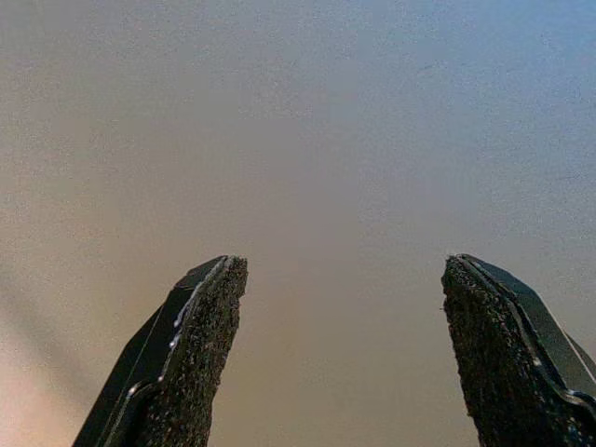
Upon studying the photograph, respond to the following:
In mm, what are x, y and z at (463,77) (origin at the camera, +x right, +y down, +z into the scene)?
(114, -102, 267)

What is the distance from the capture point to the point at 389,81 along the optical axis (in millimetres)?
269

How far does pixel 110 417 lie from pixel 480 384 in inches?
2.93

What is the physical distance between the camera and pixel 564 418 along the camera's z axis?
0.061 metres

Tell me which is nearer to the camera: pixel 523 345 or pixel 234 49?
pixel 523 345

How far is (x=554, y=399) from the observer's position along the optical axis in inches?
2.49

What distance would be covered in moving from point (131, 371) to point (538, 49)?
30.7 cm

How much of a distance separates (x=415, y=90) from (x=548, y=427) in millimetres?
248

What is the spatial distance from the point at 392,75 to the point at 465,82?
0.052 meters

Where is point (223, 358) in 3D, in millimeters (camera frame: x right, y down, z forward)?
(-20, 35, 99)

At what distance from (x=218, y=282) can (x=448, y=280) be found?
63 mm

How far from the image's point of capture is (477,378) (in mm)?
86

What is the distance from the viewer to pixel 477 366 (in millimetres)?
87

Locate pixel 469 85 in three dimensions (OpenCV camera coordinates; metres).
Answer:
(0.120, -0.098, 0.268)

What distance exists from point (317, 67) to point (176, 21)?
0.102m

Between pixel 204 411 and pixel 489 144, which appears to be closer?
pixel 204 411

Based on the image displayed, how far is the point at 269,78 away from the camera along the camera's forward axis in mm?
272

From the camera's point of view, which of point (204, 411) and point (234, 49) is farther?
point (234, 49)

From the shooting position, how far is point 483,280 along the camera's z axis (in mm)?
88

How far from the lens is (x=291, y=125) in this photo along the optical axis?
0.936 feet

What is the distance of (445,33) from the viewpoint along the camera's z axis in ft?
0.837
